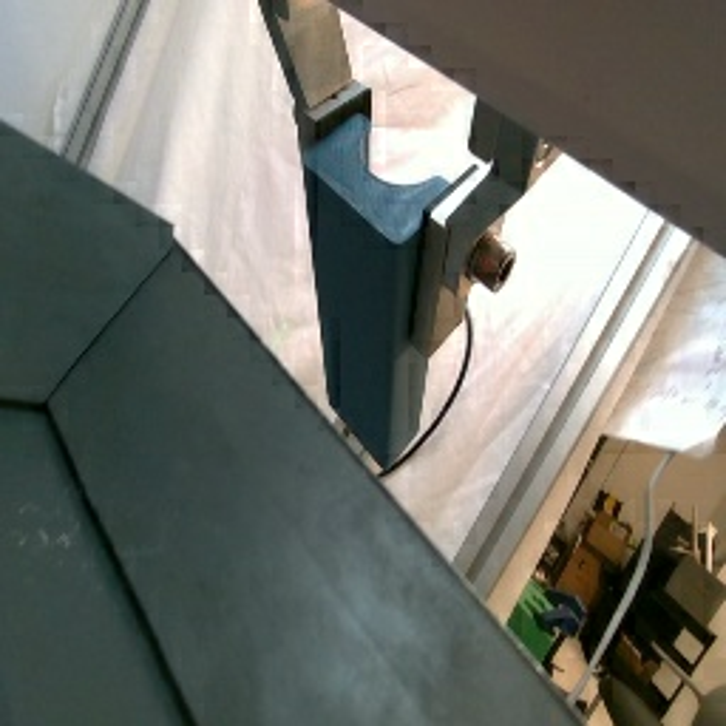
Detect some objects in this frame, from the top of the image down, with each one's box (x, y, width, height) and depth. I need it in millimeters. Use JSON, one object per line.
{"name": "dark gray panel", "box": [0, 125, 173, 278], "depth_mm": 473}
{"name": "dark gray panel", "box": [51, 252, 525, 474], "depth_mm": 363}
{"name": "dark gray panel", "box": [0, 408, 184, 318], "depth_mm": 296}
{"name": "cardboard box", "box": [584, 513, 46, 54], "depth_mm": 4052}
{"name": "cardboard box", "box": [556, 544, 45, 66], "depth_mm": 4086}
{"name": "green object", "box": [508, 581, 48, 83], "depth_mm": 808}
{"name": "cardboard box", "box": [615, 635, 43, 48], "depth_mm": 3170}

